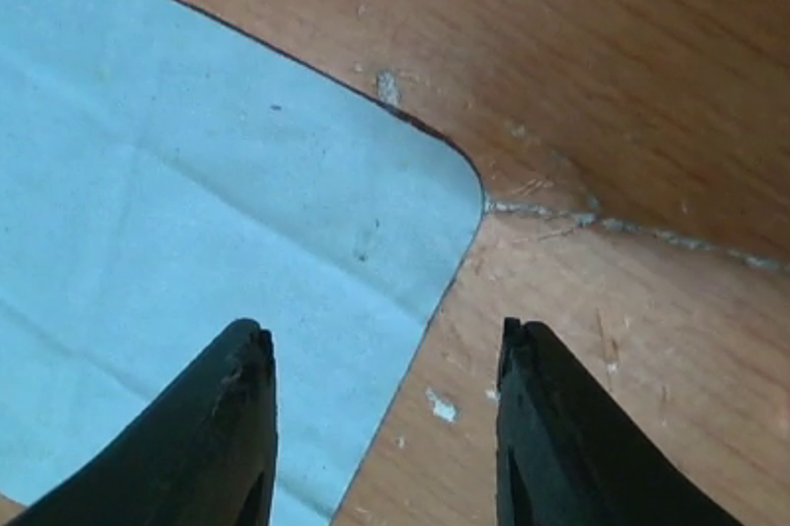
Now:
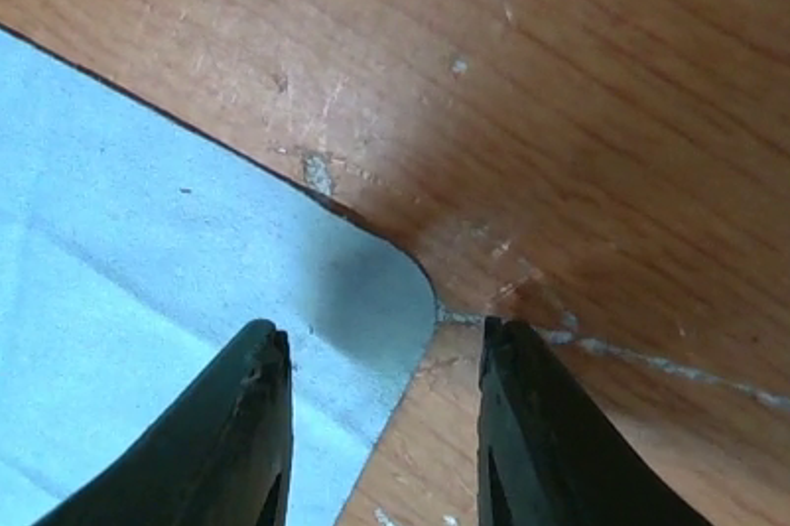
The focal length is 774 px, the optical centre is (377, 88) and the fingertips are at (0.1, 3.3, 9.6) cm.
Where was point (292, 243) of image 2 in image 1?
[364, 149]
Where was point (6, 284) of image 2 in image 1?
[114, 200]
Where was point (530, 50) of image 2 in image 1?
out of view
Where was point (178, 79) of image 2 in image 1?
[275, 13]
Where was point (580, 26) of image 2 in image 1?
out of view
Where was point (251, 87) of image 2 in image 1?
[335, 17]
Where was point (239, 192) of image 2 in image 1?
[321, 106]
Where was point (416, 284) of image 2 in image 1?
[467, 179]
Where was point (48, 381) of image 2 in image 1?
[144, 287]
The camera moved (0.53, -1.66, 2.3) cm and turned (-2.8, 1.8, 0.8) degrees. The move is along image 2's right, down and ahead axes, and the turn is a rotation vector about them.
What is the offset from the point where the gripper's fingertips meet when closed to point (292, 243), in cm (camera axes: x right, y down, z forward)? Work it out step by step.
In image 1: (364, 149)
Lens distortion: small
Without the rotation = (364, 149) rotated by (2.8, -1.8, -0.8) degrees = (340, 111)
Parallax in y = 111 - 243 = -132 px
Pixels from centre = 111 - 88 = 23 px
Depth = (focal length * move down - pixels from centre * move ahead) / parallax = (774 * (-1.66) - 23 * 2.3) / (-132) = (-1284.84 - 52.9) / (-132) = -1337.74 / (-132) = 10.1 cm
Right of the camera = (x - centre x) * depth / focal length = (292 - 377) * 10.1 / 774 = -1.1 cm
Down from the camera = (y - centre y) * depth / focal length = (243 - 88) * 10.1 / 774 = 2.0 cm
From the fingertips = (right, down, depth) - fingertips = (-1.1, 2.0, 10.1) - (0.1, 3.3, 9.6) = (-1.2, -1.3, 0.5) cm
Between the fingers? maybe
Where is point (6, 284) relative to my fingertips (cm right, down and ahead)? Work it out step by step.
In image 1: (114, 200)
Lens distortion: small
Without the rotation = (114, 200) rotated by (2.8, -1.8, -0.8) degrees = (90, 166)
Parallax in y = 166 - 284 = -118 px
Pixels from centre = 166 - 88 = 78 px
Depth = (focal length * move down - pixels from centre * move ahead) / parallax = (774 * (-1.66) - 78 * 2.3) / (-118) = (-1284.84 - 179.4) / (-118) = -1464.24 / (-118) = 12.4 cm
Right of the camera = (x - centre x) * depth / focal length = (6 - 377) * 12.4 / 774 = -5.9 cm
Down from the camera = (y - centre y) * depth / focal length = (284 - 88) * 12.4 / 774 = 3.1 cm
From the fingertips = (right, down, depth) - fingertips = (-5.9, 3.1, 12.4) - (0.1, 3.3, 9.6) = (-6.0, -0.2, 2.8) cm
Between the fingers? no
